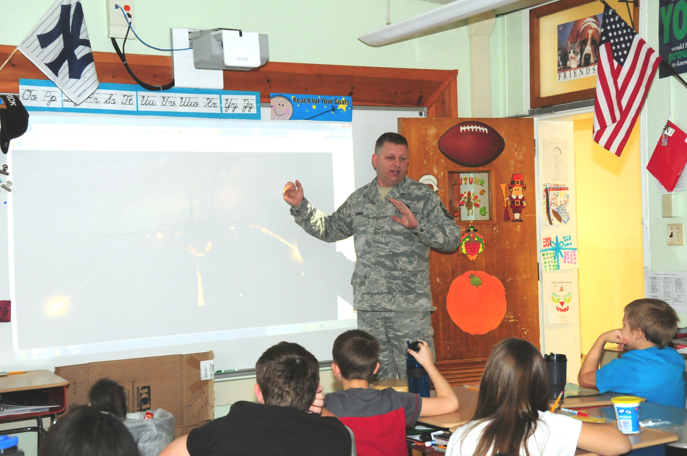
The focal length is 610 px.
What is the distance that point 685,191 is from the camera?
353cm

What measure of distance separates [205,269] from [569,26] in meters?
2.92

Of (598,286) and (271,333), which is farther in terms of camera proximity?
(598,286)

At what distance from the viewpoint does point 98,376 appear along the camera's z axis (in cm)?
335

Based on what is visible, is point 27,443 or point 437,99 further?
point 437,99

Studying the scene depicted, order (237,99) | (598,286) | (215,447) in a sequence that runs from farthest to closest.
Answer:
1. (598,286)
2. (237,99)
3. (215,447)

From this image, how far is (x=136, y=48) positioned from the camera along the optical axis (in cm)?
357

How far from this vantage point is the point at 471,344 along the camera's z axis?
4184mm

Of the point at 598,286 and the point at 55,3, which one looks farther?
the point at 598,286

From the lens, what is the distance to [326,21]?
405cm

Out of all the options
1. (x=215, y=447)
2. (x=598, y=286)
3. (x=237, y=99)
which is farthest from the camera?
(x=598, y=286)

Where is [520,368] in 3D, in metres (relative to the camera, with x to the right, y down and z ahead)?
(0.47, 0.37, 1.62)

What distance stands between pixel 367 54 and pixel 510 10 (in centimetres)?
119

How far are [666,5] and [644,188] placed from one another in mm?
1060

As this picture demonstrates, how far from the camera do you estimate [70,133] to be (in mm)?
3443

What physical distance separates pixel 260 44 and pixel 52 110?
4.03 ft

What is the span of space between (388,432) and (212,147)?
2.35 m

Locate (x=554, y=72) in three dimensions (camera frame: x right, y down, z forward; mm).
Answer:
(1476, -1085, 4277)

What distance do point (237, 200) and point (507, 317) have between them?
6.58ft

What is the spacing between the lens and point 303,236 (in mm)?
3982

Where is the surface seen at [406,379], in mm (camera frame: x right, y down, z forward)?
(305, 739, 2979)

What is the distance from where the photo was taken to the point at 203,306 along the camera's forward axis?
3.71 m

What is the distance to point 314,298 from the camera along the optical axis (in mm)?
3990
